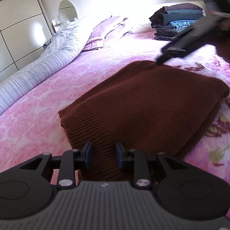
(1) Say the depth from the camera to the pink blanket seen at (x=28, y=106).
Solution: Estimated at 16.5 inches.
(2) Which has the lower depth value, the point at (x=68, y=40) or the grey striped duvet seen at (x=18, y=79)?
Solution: The grey striped duvet seen at (x=18, y=79).
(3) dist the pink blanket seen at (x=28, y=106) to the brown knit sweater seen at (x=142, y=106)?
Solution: My estimate is 17.1 inches.
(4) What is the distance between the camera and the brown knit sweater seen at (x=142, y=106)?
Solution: Approximately 7.4 inches.
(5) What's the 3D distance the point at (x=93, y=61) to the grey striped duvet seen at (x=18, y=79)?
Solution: Around 16.2 inches, point to point.
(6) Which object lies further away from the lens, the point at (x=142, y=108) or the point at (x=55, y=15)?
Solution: The point at (x=55, y=15) is the more distant one.
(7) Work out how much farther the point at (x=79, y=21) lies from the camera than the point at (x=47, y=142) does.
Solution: By about 25.2 inches.
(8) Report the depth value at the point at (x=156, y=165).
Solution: 3.5 inches.
